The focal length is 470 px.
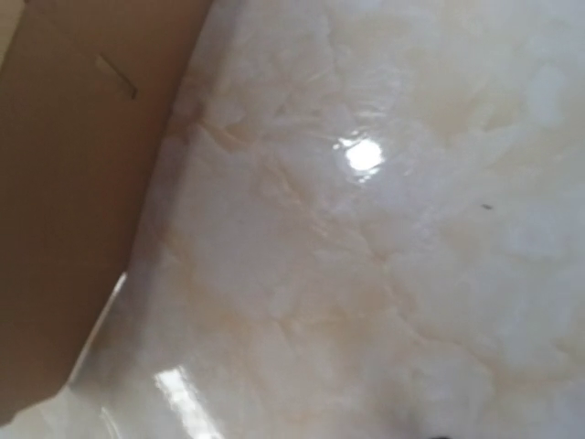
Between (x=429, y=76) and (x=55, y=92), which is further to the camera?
(x=429, y=76)

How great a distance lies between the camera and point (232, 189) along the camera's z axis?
185 mm

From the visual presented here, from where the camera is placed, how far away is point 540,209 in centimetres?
16.3

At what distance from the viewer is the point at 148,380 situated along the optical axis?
179 mm

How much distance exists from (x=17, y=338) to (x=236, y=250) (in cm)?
8.5

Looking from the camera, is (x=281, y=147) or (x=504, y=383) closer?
(x=504, y=383)

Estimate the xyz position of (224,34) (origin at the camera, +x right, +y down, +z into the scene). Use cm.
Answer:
(-2.8, -8.2, 19.7)

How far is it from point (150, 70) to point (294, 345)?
116 millimetres

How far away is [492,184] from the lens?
168 mm

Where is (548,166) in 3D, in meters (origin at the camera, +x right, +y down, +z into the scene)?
(0.100, -0.020, 0.165)

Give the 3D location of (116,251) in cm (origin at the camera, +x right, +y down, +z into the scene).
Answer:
(-6.7, 1.2, 17.7)

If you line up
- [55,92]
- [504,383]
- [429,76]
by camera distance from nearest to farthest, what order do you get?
[55,92], [504,383], [429,76]

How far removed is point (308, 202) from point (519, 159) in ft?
0.273

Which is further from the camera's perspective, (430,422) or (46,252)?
(430,422)

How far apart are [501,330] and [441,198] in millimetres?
54

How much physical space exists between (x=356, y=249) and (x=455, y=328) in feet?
0.154

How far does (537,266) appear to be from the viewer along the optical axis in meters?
0.160

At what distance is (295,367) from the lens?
0.170 meters

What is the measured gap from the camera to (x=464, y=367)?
0.160m

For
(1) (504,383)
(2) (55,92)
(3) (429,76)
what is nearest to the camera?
(2) (55,92)

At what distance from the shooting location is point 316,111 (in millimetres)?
184

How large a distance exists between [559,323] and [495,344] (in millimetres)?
26

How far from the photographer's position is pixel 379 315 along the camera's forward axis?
0.551ft
